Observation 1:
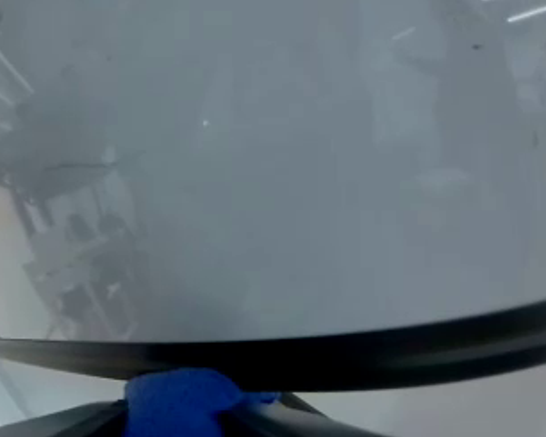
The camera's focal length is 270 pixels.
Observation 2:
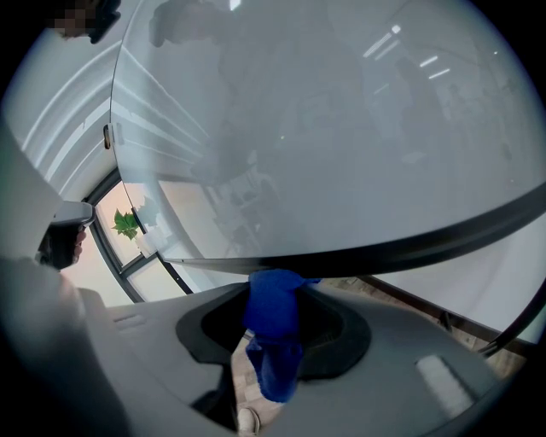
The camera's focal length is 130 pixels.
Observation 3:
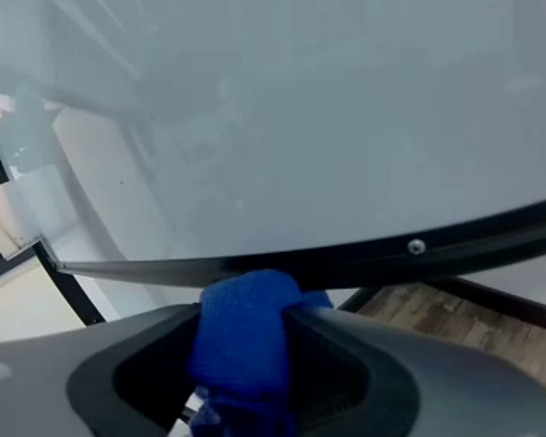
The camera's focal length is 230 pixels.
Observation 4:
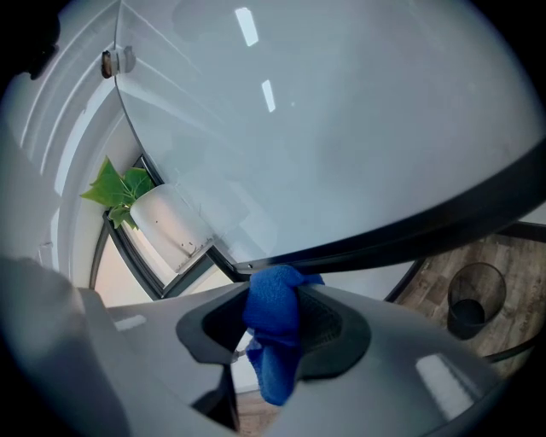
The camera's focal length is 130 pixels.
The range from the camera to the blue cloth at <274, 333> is 7.2 centimeters.
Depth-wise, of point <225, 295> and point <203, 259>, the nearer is point <225, 295>.
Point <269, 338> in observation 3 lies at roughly 9.2 centimeters from the camera.
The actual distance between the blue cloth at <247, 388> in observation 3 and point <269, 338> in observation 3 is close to 2.1 centimeters.
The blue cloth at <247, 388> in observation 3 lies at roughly 8.1 centimeters from the camera.
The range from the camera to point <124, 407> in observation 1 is 7.2 centimeters.
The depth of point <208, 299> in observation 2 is 6.8 centimeters.
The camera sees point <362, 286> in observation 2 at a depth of 78.1 centimeters.
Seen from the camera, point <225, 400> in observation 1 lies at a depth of 8.5 centimeters.
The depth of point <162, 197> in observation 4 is 13.5 centimeters.
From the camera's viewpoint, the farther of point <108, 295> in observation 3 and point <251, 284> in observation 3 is point <108, 295> in observation 3.
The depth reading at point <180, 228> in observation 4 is 13.8 centimeters.
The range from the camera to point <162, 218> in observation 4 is 13.5 centimeters.
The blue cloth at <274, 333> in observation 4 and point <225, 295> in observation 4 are 4.3 centimeters apart.
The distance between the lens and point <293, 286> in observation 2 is 9.0 centimeters.
